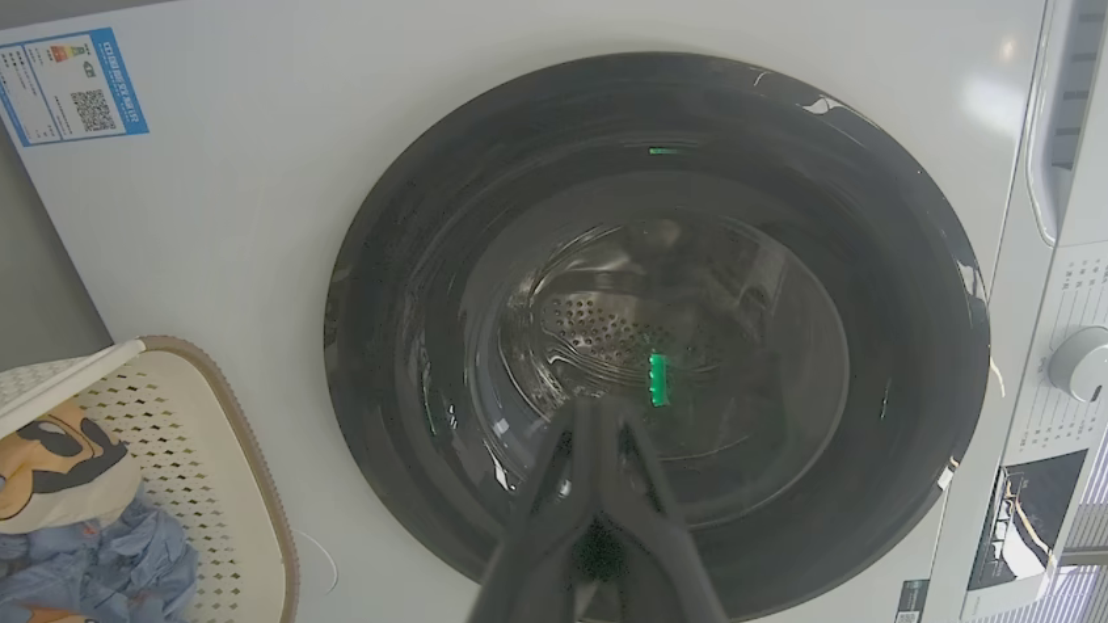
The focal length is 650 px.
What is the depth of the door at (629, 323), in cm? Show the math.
Real size ≈ 46.3 cm
Endpoints: (331, 276), (981, 379)
Size in the image = √((981 − 331)² + (379 − 276)²) = 658 px
Depth = focal length × real size ÷ size in the image = 650 × 46.3 ÷ 658 = 45.7 cm
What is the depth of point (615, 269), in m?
0.509
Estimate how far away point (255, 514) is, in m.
0.547
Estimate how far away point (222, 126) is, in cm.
43.1
